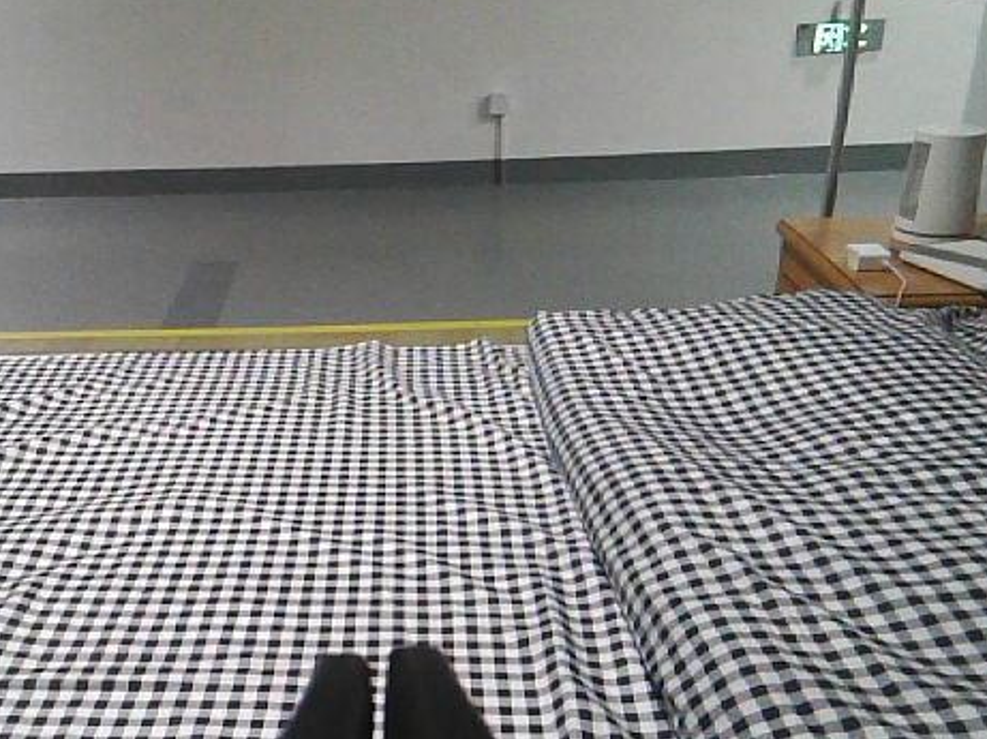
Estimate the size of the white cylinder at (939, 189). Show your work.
Physical size ≈ 18.2 cm
Opposite edges: (933, 237), (948, 127)
Apparent size = √((948 − 933)² + (237 − 127)²) = 111 px
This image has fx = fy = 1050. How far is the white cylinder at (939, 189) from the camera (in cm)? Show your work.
Distance = focal length × physical size / apparent size = 1050 × 18.2 / 111 = 172.2 cm
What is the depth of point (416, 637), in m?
0.884
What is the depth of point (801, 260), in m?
1.918
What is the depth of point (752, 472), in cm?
98.0
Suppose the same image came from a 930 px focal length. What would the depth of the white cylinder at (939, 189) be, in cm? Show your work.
Distance = focal length × physical size / apparent size = 930 × 18.2 / 111 = 152.5 cm
